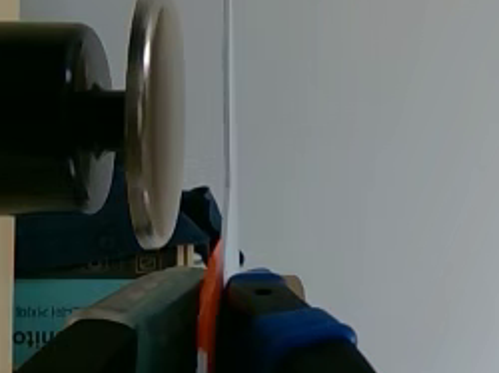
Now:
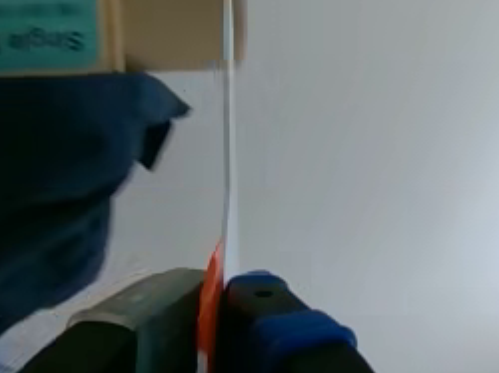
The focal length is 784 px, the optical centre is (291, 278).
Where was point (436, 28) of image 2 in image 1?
[482, 324]
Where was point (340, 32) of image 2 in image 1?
[391, 326]
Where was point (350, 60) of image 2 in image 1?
[401, 351]
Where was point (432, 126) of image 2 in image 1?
out of view
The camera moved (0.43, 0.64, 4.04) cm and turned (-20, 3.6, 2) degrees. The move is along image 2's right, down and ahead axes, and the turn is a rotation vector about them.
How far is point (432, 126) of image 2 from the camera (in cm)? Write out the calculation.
Same point in image 1: out of view, so can't triangulate
Estimated depth ≈ 133.9 cm
